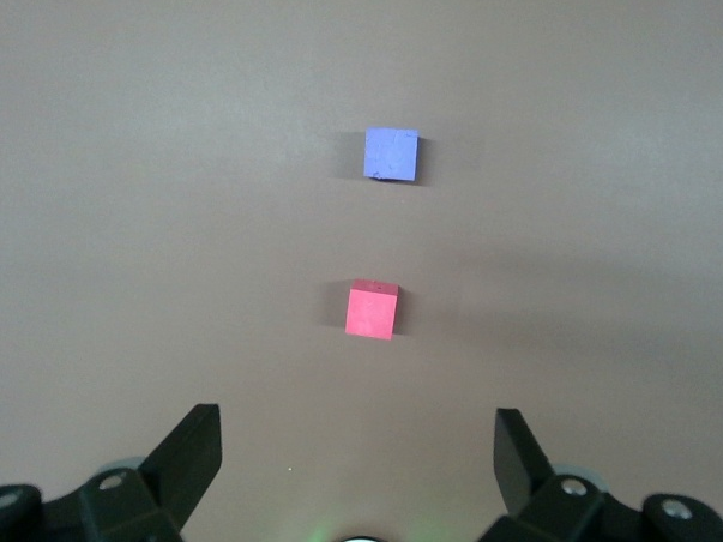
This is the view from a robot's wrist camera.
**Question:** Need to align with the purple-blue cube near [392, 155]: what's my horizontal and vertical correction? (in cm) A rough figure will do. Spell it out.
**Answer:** Two centimetres to the right, fifteen centimetres up

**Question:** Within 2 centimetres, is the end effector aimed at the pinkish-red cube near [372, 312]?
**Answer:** No

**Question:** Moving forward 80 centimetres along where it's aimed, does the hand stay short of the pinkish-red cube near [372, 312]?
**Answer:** No

